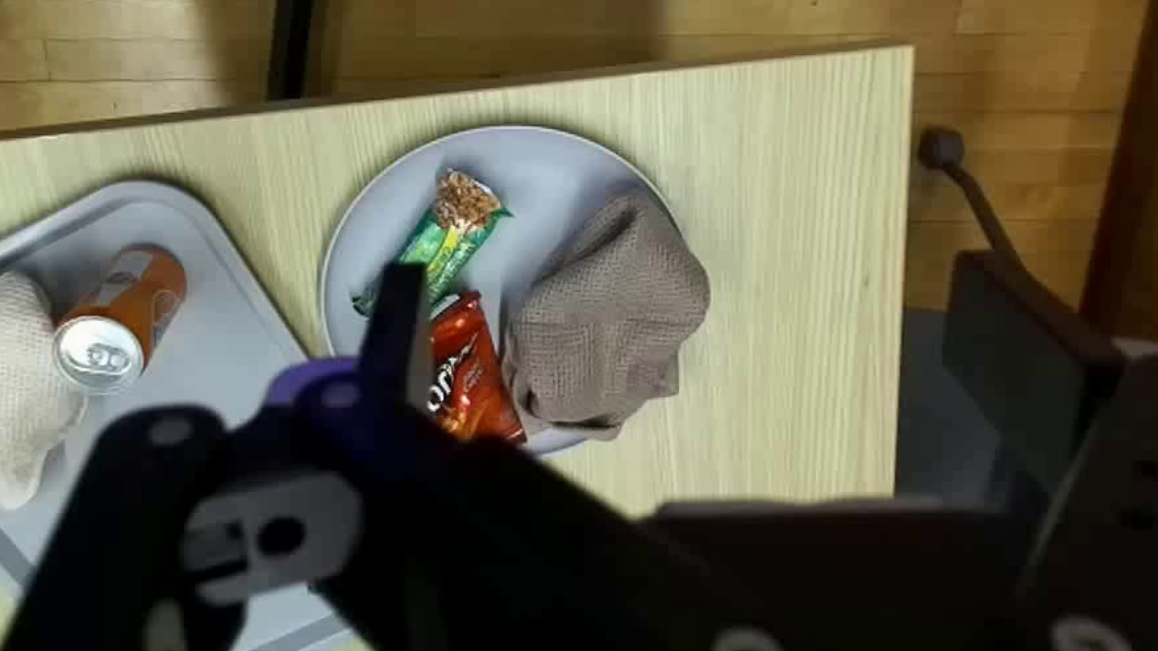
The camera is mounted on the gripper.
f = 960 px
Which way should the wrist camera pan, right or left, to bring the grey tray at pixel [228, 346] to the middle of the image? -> left
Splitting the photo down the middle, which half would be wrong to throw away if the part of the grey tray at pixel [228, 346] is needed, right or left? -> left
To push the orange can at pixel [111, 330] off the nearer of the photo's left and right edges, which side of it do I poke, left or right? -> right
